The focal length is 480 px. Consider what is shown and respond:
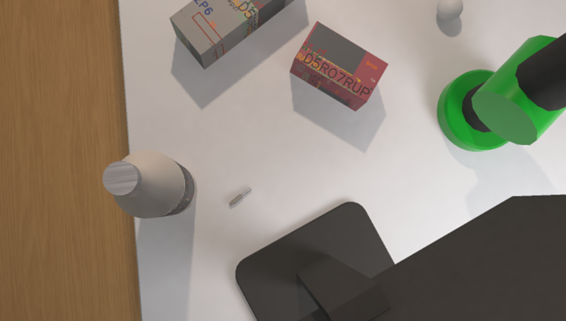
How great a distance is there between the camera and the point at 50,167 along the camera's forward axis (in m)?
1.363

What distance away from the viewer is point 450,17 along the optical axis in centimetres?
75.1

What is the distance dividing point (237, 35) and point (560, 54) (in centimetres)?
41.8

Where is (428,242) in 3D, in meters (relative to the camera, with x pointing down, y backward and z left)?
(0.126, -0.743, -0.223)

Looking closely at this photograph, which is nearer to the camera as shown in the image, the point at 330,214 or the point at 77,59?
the point at 330,214

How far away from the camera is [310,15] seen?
76.1cm

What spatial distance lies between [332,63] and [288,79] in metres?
0.090

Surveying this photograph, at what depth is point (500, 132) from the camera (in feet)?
2.115

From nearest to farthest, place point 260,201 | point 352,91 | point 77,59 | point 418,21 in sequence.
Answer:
point 352,91
point 260,201
point 418,21
point 77,59

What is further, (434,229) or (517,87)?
(434,229)

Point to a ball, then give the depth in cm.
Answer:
(449, 9), 74.3 cm

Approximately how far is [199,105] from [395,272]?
0.378m

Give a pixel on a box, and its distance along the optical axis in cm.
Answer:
(338, 67), 68.5 cm

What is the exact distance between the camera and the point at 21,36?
4.560 feet

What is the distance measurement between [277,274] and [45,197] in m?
0.923

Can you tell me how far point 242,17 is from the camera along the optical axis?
678 millimetres

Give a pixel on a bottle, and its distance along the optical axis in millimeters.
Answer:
(150, 184), 477 millimeters

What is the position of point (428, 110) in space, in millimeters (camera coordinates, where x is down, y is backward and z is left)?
(-79, -763, -230)

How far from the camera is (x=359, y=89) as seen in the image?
0.684 meters

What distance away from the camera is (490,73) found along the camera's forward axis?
74.0cm
